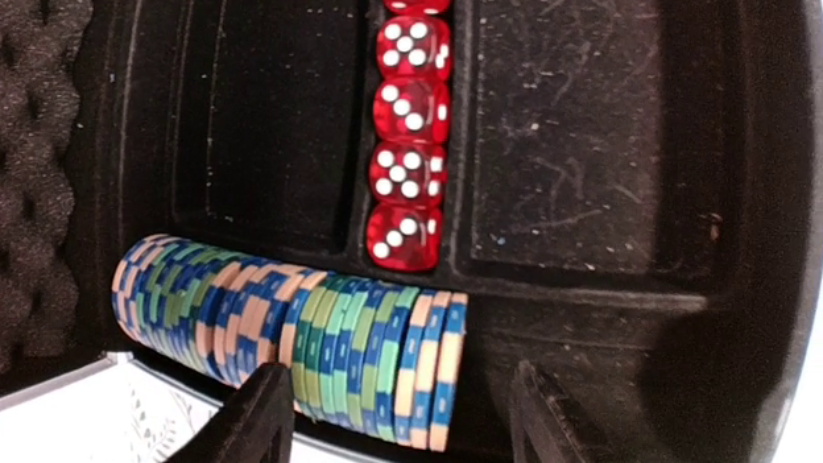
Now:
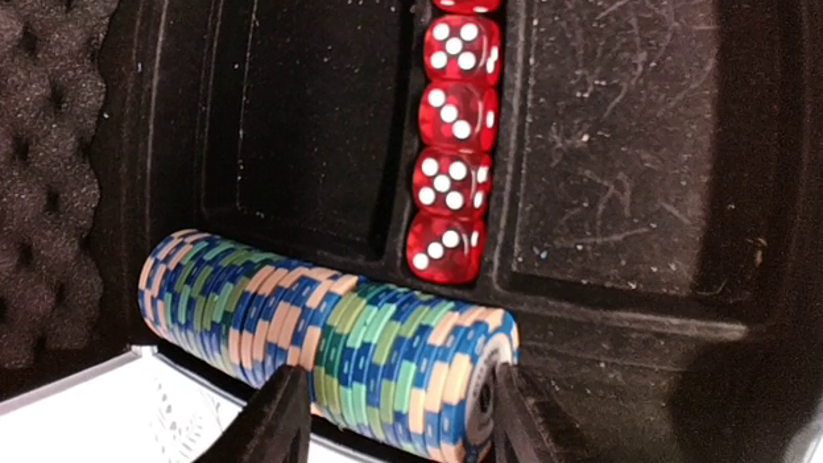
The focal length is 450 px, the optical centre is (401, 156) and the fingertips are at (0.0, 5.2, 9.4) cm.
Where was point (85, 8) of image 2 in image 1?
[60, 22]
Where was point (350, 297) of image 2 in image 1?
[320, 291]
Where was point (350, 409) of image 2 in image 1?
[330, 399]
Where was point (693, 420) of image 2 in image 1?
[662, 398]
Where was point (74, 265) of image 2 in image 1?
[50, 273]
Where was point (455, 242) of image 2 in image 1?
[413, 229]
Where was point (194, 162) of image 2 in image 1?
[165, 169]
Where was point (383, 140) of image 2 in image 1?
[343, 139]
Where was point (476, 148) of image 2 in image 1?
[429, 139]
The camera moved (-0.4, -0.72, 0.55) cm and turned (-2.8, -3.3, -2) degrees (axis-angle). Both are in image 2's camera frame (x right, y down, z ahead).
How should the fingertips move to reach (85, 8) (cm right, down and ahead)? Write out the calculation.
Match in image 1: (60, 22)
Lens distortion: too large to triangulate
Depth ≈ 11.8 cm
Right of the camera ≈ -10.4 cm
Down from the camera ≈ -4.9 cm
From the fingertips = (right, down, depth) − fingertips = (-10.4, -4.9, 11.8) − (0.0, 5.2, 9.4) = (-10.4, -10.1, 2.4) cm
Between the fingers? no
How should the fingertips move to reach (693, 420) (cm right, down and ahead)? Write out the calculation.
Match in image 1: (662, 398)
Lens distortion: too large to triangulate
Depth ≈ 8.4 cm
Right of the camera ≈ 7.4 cm
Down from the camera ≈ 6.7 cm
From the fingertips = (right, down, depth) − fingertips = (7.4, 6.7, 8.4) − (0.0, 5.2, 9.4) = (7.4, 1.5, -1.0) cm
Between the fingers? no
